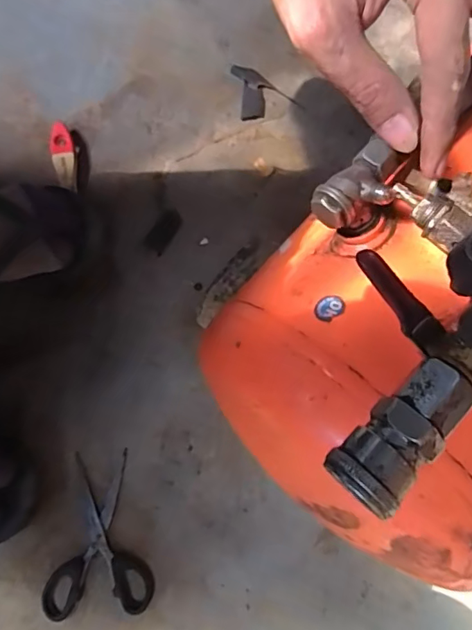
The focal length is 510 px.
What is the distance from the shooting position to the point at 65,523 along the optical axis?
19.10 inches

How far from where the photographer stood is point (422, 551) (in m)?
0.234

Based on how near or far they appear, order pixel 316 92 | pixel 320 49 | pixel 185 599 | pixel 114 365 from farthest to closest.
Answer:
pixel 316 92 → pixel 114 365 → pixel 185 599 → pixel 320 49

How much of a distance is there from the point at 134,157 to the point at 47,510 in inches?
14.94

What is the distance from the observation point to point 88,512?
0.486 metres

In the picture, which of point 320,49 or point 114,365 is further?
point 114,365

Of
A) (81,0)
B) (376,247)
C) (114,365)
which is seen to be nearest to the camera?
(376,247)

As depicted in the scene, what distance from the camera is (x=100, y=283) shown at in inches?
21.77

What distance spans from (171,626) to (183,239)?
0.372m

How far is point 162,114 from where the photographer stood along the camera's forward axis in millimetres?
612

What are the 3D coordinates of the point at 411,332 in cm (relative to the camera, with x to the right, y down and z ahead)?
(5.8, 0.6, 16.4)

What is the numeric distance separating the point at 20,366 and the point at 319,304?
14.77 inches

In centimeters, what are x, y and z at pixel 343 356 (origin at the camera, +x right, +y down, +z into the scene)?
(5.2, 2.0, 24.2)

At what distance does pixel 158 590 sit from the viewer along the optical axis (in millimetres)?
463

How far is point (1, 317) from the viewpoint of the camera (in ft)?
1.760

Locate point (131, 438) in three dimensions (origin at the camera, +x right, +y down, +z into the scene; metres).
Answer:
(-0.100, 0.121, 0.505)

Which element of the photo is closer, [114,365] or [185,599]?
[185,599]

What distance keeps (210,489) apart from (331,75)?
1.280 feet

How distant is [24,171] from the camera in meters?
0.583

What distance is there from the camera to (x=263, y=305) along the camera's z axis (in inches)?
11.16

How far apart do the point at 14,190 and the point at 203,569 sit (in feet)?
1.385

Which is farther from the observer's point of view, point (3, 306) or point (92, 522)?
point (3, 306)

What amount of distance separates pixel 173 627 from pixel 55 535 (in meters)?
0.136
